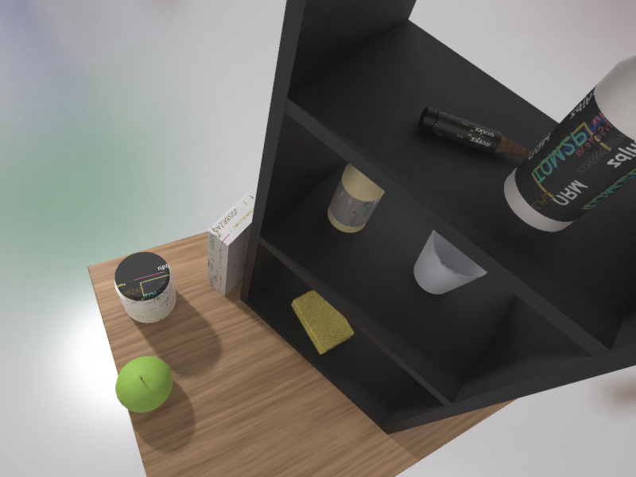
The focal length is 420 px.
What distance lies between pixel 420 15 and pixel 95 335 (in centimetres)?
245.0

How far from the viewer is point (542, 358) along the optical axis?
1.229ft

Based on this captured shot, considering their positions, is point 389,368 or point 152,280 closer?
point 152,280

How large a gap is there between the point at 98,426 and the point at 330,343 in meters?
0.860

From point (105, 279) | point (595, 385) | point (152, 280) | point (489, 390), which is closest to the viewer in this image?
point (489, 390)

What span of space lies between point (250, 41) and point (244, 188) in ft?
2.954

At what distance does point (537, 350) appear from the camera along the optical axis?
0.394 meters

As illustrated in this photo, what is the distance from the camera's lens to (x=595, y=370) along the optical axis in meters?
0.313

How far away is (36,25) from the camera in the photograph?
185.5 cm

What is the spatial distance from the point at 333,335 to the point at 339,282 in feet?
0.666

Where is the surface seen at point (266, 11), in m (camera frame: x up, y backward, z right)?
(1.209, -2.259, -0.273)

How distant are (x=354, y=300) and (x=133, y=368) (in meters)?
0.329

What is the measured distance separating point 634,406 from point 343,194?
5.515 ft

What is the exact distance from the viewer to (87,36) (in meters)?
1.888

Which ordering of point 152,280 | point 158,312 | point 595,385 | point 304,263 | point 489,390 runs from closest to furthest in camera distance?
point 489,390
point 304,263
point 152,280
point 158,312
point 595,385

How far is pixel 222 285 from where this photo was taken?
28.20 inches

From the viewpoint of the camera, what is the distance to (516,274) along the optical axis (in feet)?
1.013

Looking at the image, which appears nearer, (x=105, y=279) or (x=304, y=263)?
(x=304, y=263)

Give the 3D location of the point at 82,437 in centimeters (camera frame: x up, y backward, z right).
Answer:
(-54.1, -115.2, -64.0)

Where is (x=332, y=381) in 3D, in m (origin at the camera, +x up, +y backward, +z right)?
(-0.239, -0.705, 0.024)

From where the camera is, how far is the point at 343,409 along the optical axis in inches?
27.36

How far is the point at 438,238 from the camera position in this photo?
0.545 meters
